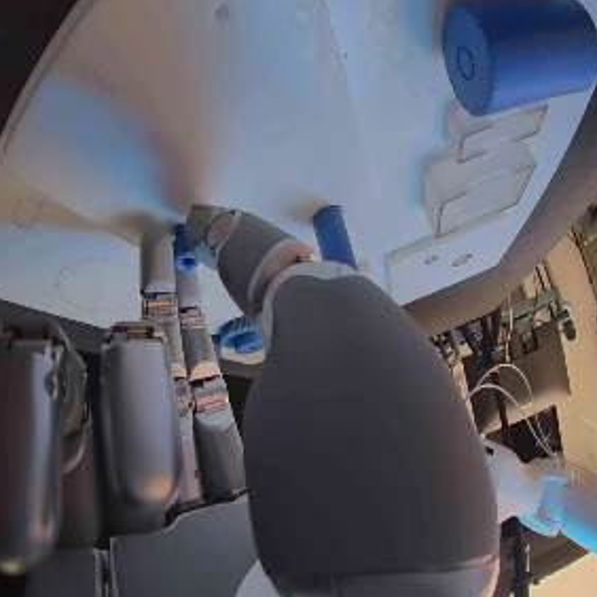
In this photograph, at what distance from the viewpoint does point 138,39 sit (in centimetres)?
6.3

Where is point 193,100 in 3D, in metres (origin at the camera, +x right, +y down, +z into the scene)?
(-0.035, -0.057, 0.087)

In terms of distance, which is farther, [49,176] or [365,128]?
[365,128]

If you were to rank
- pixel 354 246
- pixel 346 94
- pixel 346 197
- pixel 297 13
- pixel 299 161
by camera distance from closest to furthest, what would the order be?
pixel 297 13 < pixel 346 94 < pixel 299 161 < pixel 346 197 < pixel 354 246

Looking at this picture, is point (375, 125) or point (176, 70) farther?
point (375, 125)

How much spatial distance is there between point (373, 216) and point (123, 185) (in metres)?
0.15

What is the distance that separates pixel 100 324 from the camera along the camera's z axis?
0.670 ft

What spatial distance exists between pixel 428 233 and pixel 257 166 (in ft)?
0.53

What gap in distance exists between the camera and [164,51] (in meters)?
0.07

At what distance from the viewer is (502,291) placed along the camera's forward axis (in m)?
0.53

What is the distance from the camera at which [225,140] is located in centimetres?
10.6

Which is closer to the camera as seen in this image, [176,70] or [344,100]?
[176,70]

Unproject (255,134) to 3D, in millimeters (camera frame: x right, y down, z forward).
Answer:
(-16, -54, 109)

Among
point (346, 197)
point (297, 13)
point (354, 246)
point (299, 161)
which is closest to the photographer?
point (297, 13)

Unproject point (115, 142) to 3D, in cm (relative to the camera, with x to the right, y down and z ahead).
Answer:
(-6.5, -4.8, 8.6)

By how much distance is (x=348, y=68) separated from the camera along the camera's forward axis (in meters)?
0.10

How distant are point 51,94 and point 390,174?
15.7 centimetres

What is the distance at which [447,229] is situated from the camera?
0.589ft

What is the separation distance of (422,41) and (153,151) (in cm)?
10.8

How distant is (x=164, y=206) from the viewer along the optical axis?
0.398ft

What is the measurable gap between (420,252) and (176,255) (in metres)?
0.19

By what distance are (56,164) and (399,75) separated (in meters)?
0.14

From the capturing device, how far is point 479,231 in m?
0.23
